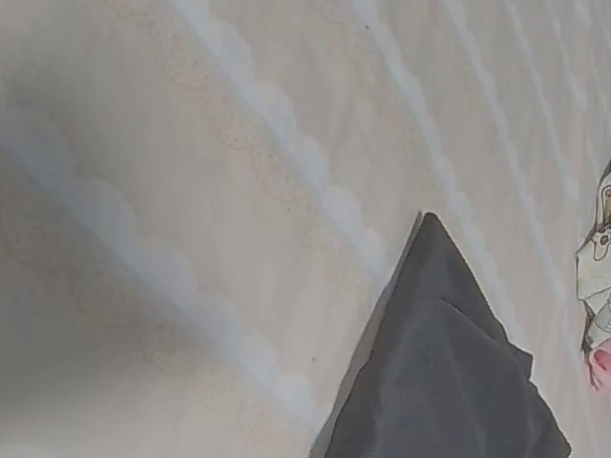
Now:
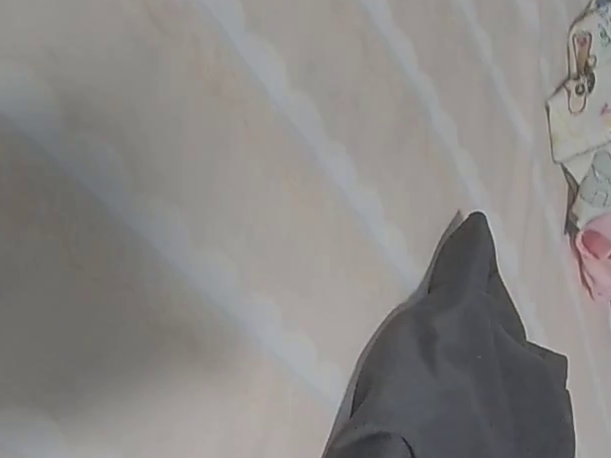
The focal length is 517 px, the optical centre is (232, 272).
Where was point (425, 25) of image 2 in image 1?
[505, 242]
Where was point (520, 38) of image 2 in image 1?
[564, 215]
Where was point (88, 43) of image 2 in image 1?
[328, 343]
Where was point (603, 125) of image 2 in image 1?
out of view
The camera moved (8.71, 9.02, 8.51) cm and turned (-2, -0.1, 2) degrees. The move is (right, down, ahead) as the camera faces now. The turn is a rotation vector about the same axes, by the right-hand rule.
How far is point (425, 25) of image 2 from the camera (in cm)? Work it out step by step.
In image 1: (505, 242)
Lens distortion: too large to triangulate
Depth ≈ 24.5 cm
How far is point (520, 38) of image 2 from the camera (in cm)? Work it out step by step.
In image 1: (564, 215)
Lens distortion: too large to triangulate
Depth ≈ 31.5 cm
